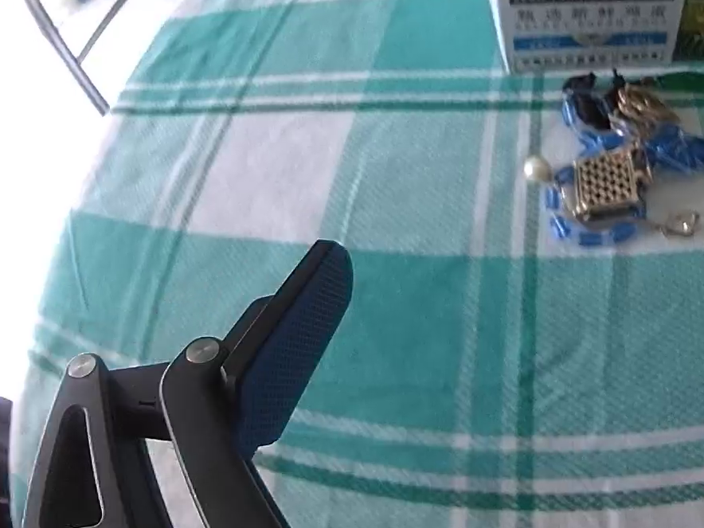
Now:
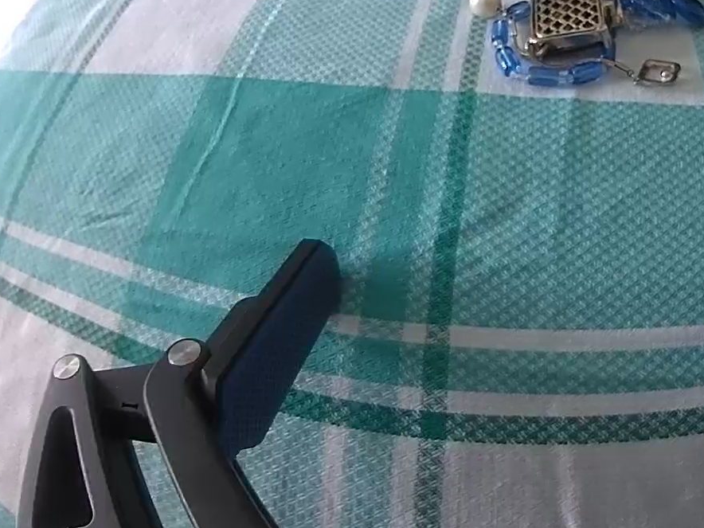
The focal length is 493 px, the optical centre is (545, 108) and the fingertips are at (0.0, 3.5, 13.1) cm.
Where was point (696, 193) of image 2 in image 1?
out of view
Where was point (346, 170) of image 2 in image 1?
[444, 327]
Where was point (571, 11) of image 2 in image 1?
[608, 182]
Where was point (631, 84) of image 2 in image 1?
[659, 235]
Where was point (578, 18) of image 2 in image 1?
[615, 189]
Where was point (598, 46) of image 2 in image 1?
[632, 209]
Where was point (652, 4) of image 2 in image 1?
[676, 157]
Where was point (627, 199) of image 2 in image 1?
[656, 336]
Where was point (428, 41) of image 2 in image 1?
[494, 208]
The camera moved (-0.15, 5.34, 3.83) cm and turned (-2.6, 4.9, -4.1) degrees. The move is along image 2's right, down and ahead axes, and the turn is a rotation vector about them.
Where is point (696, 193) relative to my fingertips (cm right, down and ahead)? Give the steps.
Match in image 1: out of view, so can't triangulate
Depth: about 13.5 cm
Right of the camera: about 4.3 cm
Down from the camera: about 2.4 cm
Offset = (right, down, depth) - fingertips = (4.3, 2.4, 13.5) - (0.0, 3.5, 13.1) = (4.3, -1.1, 0.4) cm
Between the fingers? maybe
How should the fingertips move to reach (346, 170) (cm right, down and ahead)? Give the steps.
Match in image 1: (444, 327)
Lens distortion: too large to triangulate
Depth: about 12.8 cm
Right of the camera: about -5.5 cm
Down from the camera: about 1.7 cm
Offset = (right, down, depth) - fingertips = (-5.5, 1.7, 12.8) - (0.0, 3.5, 13.1) = (-5.5, -1.8, -0.3) cm
Between the fingers? no
